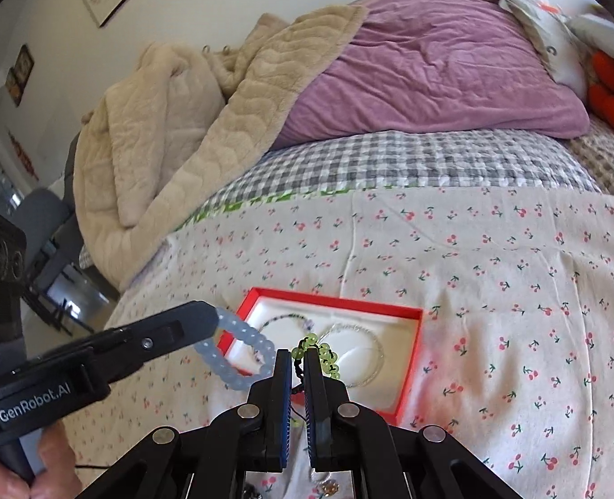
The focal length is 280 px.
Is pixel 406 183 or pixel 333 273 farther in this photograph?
pixel 406 183

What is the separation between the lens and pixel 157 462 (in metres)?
0.046

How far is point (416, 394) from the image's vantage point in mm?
205

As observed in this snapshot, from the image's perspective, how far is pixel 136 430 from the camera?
247mm

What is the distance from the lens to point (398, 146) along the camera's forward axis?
45.2 cm

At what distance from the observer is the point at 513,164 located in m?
0.320

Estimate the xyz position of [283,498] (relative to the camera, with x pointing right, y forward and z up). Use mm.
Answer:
(-18, 162, -209)

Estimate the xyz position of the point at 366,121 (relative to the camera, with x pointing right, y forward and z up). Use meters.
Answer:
(0.125, 0.527, 0.271)

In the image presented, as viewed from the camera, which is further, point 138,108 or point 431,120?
point 138,108

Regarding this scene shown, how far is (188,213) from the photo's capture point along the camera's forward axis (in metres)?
0.556

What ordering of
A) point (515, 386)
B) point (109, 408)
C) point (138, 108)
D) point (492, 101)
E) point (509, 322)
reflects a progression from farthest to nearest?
point (138, 108), point (492, 101), point (109, 408), point (509, 322), point (515, 386)

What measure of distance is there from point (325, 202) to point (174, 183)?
0.422 m

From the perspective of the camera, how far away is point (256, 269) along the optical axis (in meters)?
0.372

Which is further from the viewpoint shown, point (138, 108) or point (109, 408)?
point (138, 108)

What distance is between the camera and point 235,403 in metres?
0.248

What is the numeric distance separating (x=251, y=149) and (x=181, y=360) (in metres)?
0.462

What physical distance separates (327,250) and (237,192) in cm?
24.8

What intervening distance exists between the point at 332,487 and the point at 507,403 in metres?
0.159

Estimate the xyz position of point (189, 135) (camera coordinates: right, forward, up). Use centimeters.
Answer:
(-35.4, 74.4, 36.0)

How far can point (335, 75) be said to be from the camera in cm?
53.8

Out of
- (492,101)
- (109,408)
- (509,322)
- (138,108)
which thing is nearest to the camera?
(509,322)

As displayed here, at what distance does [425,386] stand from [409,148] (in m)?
0.381

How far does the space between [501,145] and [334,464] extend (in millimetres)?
514
